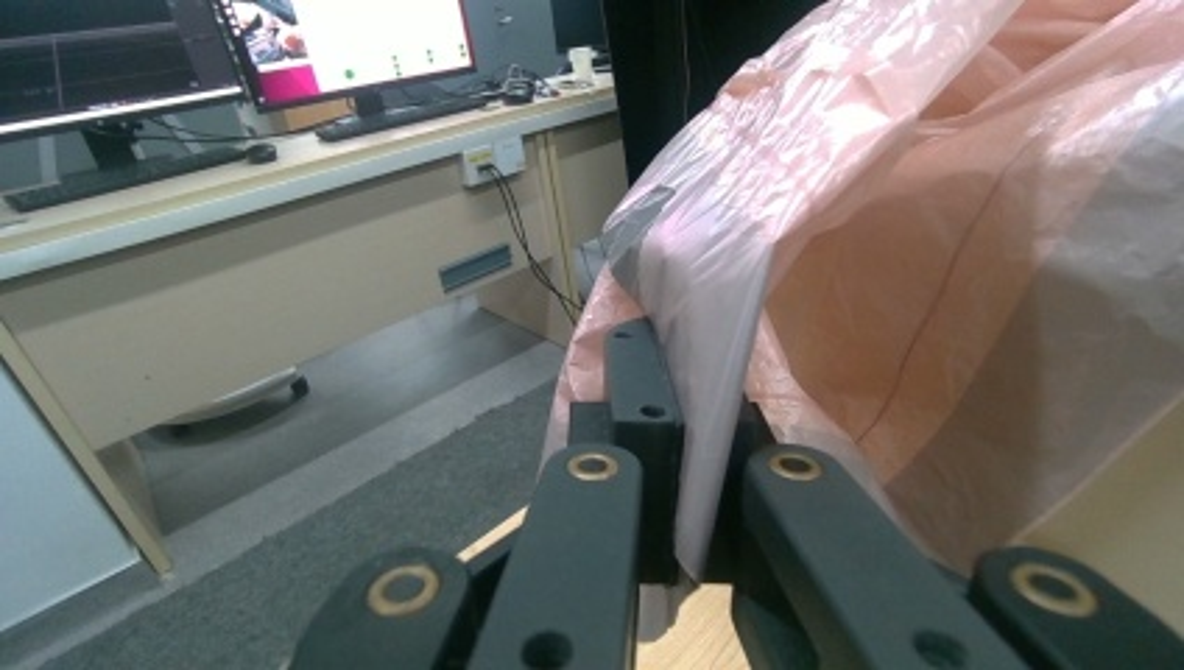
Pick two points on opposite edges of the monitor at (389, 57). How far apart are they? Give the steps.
Real size ≈ 60.4 cm
Opposite edges: (238, 57), (473, 57)
Apparent size = 473 - 238 = 235 px
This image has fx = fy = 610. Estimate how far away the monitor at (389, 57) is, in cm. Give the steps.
Depth = focal length * real size / apparent size = 610 * 60.4 / 235 = 156.8 cm
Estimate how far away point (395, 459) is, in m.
1.512
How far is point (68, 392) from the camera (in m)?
1.092
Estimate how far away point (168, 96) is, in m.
1.345
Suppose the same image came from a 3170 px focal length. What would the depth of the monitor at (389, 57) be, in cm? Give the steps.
Depth = focal length * real size / apparent size = 3170 * 60.4 / 235 = 814.8 cm
